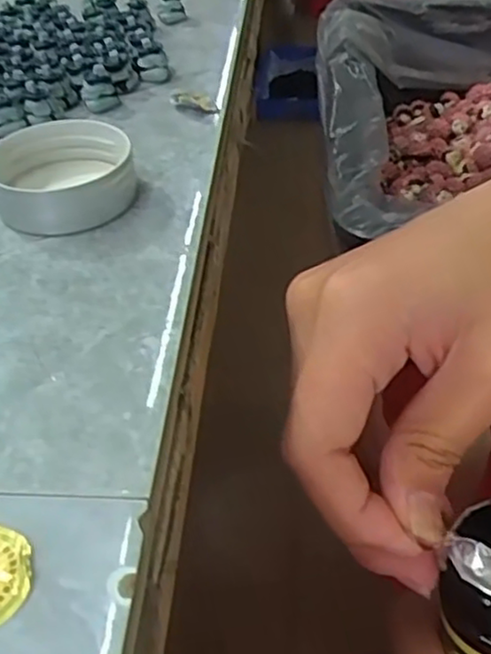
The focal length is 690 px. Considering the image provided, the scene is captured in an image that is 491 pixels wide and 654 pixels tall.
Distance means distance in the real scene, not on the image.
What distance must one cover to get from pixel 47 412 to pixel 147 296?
0.039 m

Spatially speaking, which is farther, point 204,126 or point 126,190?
point 204,126

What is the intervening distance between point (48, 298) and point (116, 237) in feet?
0.092

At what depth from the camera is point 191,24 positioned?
0.293 m

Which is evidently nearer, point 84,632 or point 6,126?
point 84,632

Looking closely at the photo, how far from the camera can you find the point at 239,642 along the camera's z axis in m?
0.807

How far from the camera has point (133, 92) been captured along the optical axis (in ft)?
0.793

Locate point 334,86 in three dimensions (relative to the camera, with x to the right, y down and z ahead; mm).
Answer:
(69, -186, 529)

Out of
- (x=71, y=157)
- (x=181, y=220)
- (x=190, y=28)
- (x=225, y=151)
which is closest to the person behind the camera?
(x=181, y=220)

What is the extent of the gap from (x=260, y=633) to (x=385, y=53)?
65.9cm

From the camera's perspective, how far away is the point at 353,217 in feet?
1.337

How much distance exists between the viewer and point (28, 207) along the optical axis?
17.6cm

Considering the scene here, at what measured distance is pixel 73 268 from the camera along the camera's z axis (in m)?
0.170

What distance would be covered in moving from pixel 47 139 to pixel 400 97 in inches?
22.63

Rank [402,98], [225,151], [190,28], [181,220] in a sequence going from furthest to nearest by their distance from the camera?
[402,98]
[190,28]
[225,151]
[181,220]

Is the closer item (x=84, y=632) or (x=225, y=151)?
(x=84, y=632)

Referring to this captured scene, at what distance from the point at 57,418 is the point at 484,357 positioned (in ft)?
0.337

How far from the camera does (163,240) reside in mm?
179

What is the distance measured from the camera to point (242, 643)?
31.79 inches

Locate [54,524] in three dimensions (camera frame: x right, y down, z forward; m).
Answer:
(-0.033, 0.034, 0.118)

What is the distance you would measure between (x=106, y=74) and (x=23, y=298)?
4.25 inches

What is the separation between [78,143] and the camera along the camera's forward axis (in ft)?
0.664

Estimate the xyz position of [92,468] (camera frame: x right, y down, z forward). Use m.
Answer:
(-0.028, 0.026, 0.127)
